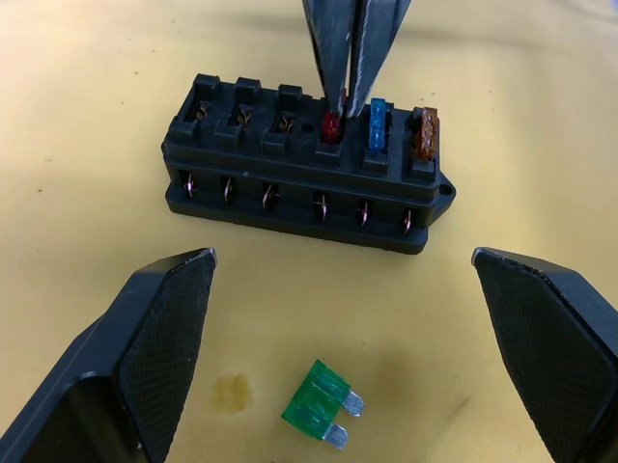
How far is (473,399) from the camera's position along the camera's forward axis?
0.11m

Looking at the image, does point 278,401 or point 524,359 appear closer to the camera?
point 524,359

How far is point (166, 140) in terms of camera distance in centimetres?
12.7

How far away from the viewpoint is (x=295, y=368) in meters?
0.12

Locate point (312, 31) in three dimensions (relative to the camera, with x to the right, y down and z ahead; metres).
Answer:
(0.001, -0.056, 0.107)

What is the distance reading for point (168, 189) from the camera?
14.3 cm

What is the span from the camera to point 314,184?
0.421 feet

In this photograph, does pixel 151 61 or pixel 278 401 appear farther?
pixel 151 61

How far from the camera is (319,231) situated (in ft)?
0.45

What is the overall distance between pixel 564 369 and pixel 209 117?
0.403 ft

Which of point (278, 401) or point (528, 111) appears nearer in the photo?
point (278, 401)

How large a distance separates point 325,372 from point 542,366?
58mm

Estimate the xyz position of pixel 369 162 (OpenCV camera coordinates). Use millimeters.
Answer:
(19, -21, 120)

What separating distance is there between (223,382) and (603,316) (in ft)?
0.32

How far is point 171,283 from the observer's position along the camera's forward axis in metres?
0.07

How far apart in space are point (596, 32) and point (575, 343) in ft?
0.80

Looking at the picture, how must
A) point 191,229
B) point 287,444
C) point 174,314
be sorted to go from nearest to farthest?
point 174,314
point 287,444
point 191,229

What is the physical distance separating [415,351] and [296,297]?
4.2 centimetres

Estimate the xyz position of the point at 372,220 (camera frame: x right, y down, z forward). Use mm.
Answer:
(22, -4, 137)

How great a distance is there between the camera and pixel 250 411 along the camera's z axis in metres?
0.11

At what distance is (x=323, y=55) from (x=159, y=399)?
0.09 meters

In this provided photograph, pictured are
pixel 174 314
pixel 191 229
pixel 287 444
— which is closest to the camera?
pixel 174 314

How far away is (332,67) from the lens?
0.11m
